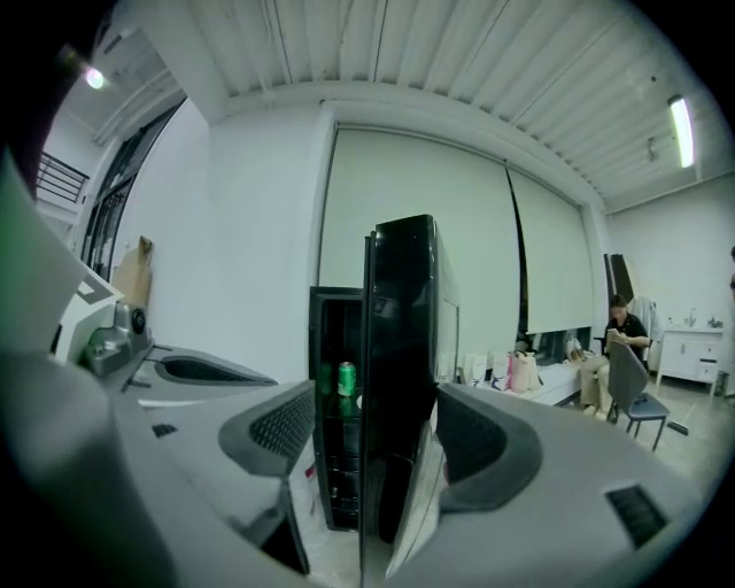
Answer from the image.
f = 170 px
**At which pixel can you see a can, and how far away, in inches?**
(346, 378), 24.0 inches

